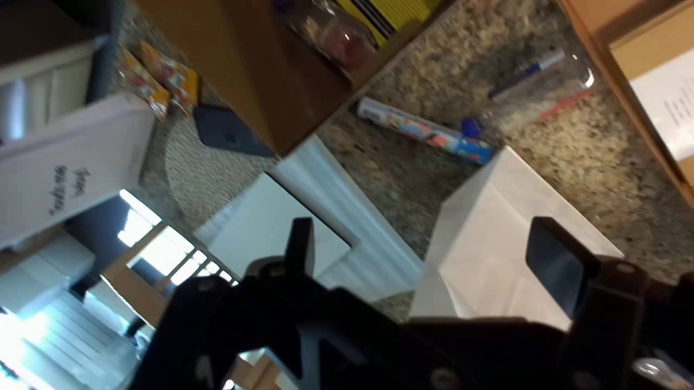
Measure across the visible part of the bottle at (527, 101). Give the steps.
Physical size ≈ 6.9 cm
Edge pixels: (514, 79), (537, 119)
Size in pixels = √((537 − 514)² + (119 − 79)²) = 46 px
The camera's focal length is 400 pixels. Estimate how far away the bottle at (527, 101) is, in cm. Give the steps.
Depth = focal length × physical size / size in pixels = 400 × 6.9 / 46 = 60.0 cm
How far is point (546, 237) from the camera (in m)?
0.147
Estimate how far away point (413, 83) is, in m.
0.621
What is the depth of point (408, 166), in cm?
67.0
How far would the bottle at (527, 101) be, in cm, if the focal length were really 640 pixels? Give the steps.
Depth = focal length × physical size / size in pixels = 640 × 6.9 / 46 = 96.0 cm
